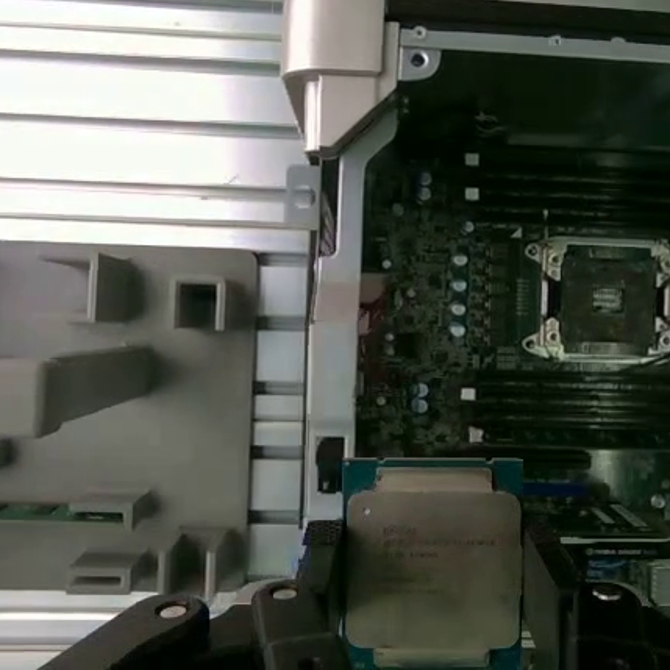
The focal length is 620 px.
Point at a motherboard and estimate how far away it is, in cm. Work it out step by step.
Location: (605, 319)
Opposite edges: (583, 557), (604, 153)
Size in the image = √((604 − 583)² + (557 − 153)²) = 405 px
Real size ≈ 23.0 cm
Depth = focal length × real size / size in the image = 620 × 23.0 / 405 = 35.2 cm
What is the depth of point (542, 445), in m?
0.370
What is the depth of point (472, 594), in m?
0.149
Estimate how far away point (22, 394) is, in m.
0.233
